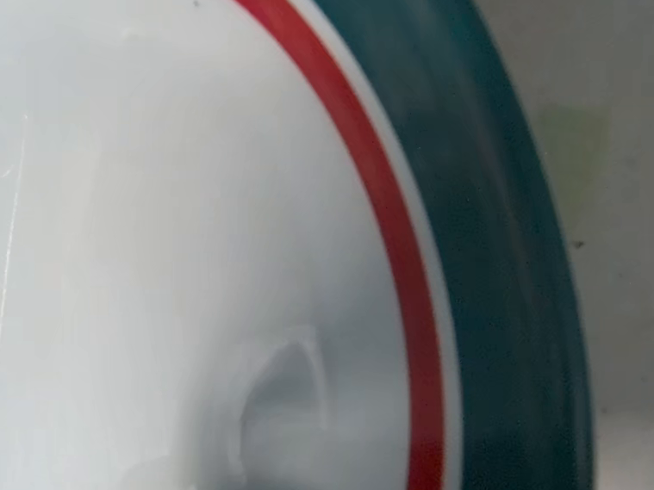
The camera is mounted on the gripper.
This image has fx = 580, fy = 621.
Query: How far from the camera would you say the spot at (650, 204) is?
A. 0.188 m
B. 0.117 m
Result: B
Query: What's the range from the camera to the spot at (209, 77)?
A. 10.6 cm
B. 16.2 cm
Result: A
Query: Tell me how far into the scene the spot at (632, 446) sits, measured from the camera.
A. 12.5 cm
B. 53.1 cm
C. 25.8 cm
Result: A
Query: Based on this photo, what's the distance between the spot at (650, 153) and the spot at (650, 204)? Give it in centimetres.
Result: 0.9 cm
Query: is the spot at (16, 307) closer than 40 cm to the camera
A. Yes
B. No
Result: A
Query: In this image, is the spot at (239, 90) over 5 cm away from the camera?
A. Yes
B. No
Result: A
